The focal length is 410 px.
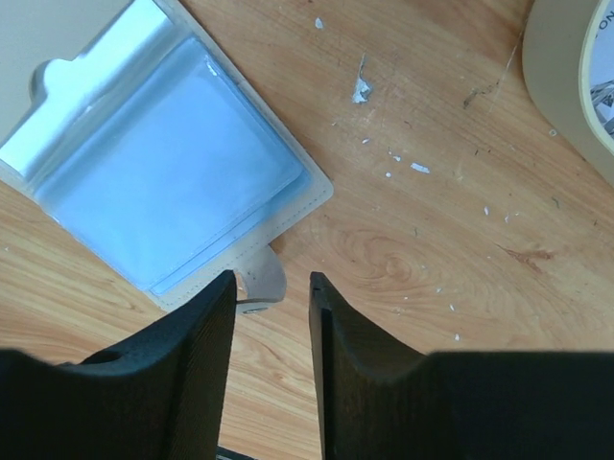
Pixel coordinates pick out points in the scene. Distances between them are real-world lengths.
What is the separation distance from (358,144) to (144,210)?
0.094 meters

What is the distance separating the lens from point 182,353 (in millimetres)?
76

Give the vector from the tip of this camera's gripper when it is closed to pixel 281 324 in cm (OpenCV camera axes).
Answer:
(-0.1, 3.0, 6.5)

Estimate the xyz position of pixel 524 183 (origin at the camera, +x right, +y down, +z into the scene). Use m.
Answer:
(0.093, -0.020, 0.181)

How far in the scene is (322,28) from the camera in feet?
0.486

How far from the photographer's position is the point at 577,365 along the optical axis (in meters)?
0.034

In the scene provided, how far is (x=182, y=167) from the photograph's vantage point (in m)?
0.164

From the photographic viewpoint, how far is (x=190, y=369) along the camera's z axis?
76 millimetres

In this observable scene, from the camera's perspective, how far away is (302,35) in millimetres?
149

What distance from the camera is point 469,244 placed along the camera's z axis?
19.5 centimetres

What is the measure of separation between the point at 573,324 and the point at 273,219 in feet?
0.553

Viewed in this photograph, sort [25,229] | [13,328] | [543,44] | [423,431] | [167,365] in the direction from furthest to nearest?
[13,328], [25,229], [543,44], [167,365], [423,431]

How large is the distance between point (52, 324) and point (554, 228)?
0.251 metres

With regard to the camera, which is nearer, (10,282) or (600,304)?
(10,282)

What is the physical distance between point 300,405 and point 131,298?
11.7 centimetres

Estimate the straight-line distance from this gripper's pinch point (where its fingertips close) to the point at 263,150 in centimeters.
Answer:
5.2

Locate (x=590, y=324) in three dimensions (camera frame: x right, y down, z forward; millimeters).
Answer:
(149, 50, 222)

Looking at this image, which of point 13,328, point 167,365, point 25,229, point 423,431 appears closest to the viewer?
point 423,431

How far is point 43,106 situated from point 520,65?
0.179m

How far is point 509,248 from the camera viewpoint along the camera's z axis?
0.197 m

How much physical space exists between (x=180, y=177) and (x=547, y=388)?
155mm

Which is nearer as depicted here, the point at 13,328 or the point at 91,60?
the point at 91,60

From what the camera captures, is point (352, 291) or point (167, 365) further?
point (352, 291)

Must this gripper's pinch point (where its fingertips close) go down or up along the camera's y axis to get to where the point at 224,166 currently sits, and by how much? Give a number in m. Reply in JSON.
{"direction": "up", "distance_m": 0.044}

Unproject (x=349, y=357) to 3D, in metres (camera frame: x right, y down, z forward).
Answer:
(0.007, 0.022, 0.073)

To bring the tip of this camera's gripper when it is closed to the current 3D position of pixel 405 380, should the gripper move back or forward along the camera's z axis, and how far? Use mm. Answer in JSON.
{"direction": "back", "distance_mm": 109}

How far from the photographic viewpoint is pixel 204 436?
91 mm
